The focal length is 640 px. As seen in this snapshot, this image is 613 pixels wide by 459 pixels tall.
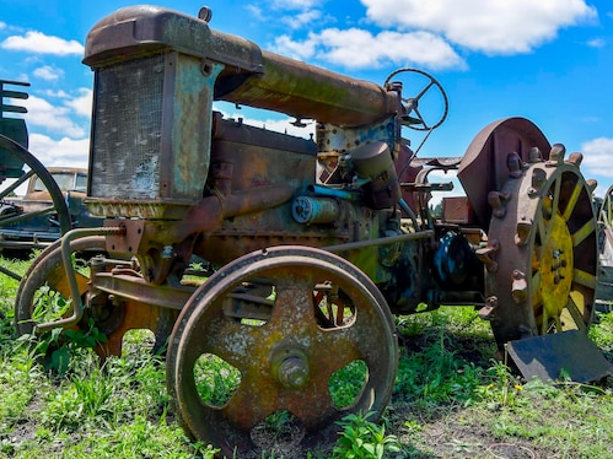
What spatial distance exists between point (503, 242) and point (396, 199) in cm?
79

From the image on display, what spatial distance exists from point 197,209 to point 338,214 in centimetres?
105

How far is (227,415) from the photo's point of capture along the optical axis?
2875mm

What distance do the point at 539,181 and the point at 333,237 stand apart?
1.54 meters

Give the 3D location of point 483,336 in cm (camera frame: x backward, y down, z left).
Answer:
(-577, 98, -161)

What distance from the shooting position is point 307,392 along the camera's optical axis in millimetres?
2993

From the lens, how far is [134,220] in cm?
337

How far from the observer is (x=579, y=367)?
4.12 metres

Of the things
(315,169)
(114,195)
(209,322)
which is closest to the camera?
(209,322)

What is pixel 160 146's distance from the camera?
3220 mm

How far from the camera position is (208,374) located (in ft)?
13.1

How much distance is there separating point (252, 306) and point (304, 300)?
285 millimetres

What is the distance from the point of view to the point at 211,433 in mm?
2809

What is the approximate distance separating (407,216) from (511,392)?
165cm

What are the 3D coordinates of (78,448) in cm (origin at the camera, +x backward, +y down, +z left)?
(-284, 98, 102)

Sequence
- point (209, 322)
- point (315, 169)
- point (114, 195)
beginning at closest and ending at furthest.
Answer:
point (209, 322) → point (114, 195) → point (315, 169)

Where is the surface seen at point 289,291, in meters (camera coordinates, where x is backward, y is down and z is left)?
(-2.96, 0.29, 0.08)

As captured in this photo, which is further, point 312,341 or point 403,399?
point 403,399

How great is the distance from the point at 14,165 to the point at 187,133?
3246 mm

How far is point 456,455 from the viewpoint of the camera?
9.84 feet

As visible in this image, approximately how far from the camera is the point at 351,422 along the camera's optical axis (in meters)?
2.98

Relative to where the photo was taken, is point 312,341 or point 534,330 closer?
point 312,341

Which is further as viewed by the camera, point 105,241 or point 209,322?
point 105,241
